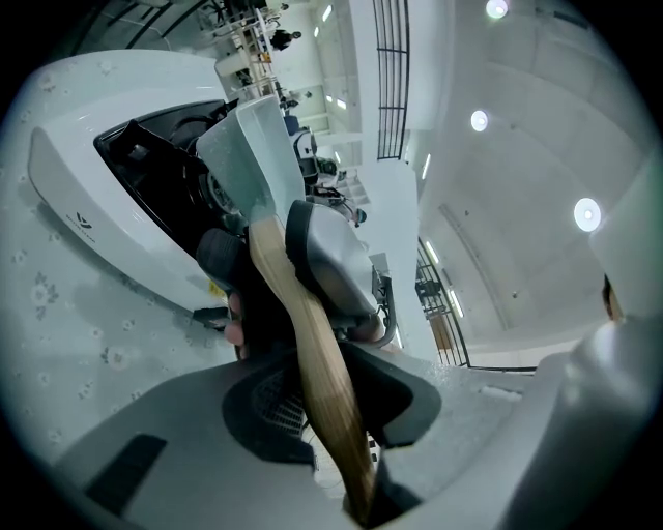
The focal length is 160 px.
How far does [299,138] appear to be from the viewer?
2871 millimetres

